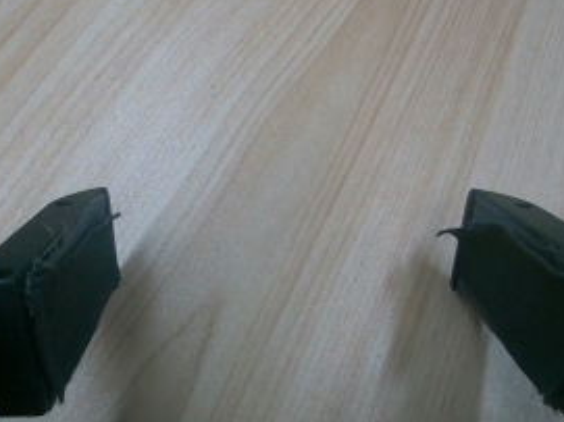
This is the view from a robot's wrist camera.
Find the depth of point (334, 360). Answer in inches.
Approximately 3.7 in.
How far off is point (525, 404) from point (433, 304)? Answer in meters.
Approximately 0.026 m.
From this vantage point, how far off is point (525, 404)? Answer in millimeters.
Approximately 94 mm.
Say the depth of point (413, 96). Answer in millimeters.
Approximately 129 mm.
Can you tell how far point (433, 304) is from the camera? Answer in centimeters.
Approximately 10.2 cm.
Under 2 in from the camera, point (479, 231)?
No.
